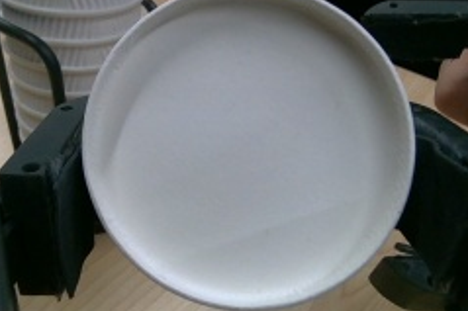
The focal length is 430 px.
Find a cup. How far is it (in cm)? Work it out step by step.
Position in the image: (249, 141)
Edge pixels: (157, 8), (339, 282)
Span in the image = sqrt((339 - 157)^2 + (282 - 8)^2) = 329 px
True span ≈ 5.8 cm
Distance from the camera = focal length * true span / span in the image = 430 * 5.8 / 329 = 7.6 cm
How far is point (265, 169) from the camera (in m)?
0.078
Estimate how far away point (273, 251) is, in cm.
7.6
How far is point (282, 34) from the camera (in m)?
0.079
